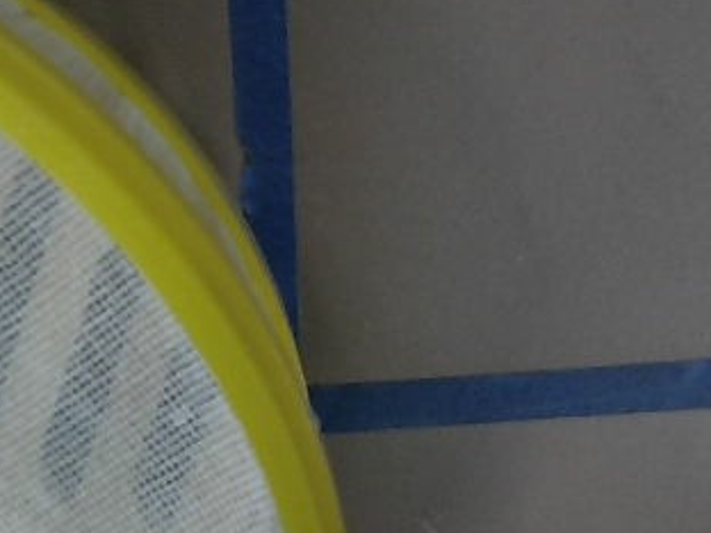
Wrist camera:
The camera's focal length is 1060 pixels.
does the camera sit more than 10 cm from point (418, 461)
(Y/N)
Y
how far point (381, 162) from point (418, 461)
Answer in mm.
Around 59 mm, point to point.
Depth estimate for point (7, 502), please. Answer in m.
I'd estimate 0.157 m.
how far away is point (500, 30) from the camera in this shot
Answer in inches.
7.4 in or so.
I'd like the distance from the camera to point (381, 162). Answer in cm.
19.1 cm, roughly.
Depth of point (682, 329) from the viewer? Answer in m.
Depth: 0.209 m.
